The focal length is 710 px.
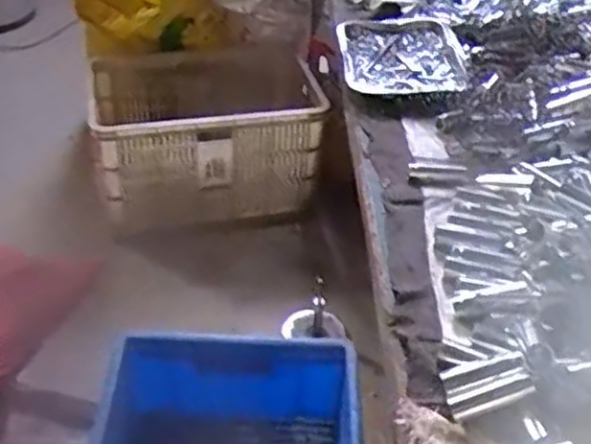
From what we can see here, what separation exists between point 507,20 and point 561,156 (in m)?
0.39

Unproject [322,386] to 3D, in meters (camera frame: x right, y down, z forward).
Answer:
(0.034, 0.212, 0.920)

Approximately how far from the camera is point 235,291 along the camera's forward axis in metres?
1.49

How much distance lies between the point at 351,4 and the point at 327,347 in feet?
2.28

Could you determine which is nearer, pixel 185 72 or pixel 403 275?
pixel 403 275

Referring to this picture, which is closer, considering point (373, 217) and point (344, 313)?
point (373, 217)

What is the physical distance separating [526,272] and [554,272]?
4.0 centimetres

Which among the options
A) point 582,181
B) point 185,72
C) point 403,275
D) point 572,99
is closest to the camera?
point 403,275

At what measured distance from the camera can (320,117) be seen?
153.7cm

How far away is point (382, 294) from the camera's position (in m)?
0.72

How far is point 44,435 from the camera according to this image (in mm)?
934

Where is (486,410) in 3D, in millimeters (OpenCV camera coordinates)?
(155, 154, 586)

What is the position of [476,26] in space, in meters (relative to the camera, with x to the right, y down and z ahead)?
(0.302, -0.327, 1.179)

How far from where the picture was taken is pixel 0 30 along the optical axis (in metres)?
2.42

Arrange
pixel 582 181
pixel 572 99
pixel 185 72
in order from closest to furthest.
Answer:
pixel 582 181, pixel 572 99, pixel 185 72

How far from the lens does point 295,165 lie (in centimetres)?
163.2

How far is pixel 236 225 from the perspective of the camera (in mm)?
1691

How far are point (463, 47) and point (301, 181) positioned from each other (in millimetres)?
637

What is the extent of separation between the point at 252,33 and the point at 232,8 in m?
0.10

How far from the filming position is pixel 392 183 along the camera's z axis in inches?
33.76

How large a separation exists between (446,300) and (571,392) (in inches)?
6.16

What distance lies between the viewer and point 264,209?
1.71 metres

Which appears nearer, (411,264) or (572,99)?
(411,264)
